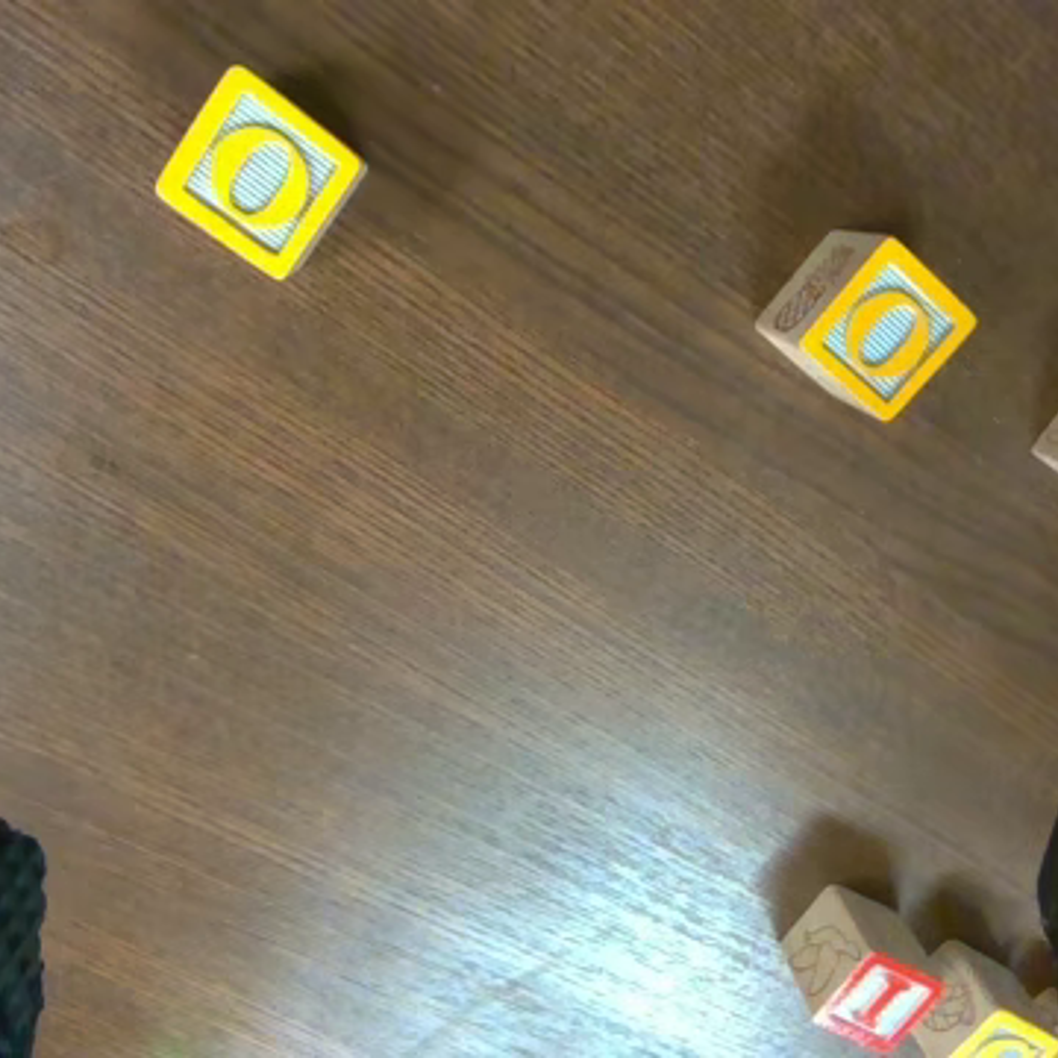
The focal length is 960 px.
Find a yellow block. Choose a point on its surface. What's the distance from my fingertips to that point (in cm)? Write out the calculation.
Where the fingertips would meet: pixel (504, 868), depth ≈ 9.5 cm
Yellow block: pixel (894, 327), depth ≈ 21.3 cm
Forward = object depth − fingertip depth = 21.3 − 9.5 = 11.8 cm
Right of the fingertips ≈ 8.6 cm
Down from the fingertips ≈ -7.9 cm
Total distance = √(forward² + right² + down²) = √(11.8² + 8.6² + (-7.9)²) = 16.6 cm
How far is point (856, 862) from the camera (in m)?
0.30
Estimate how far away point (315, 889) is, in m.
0.28
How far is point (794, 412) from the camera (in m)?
0.25
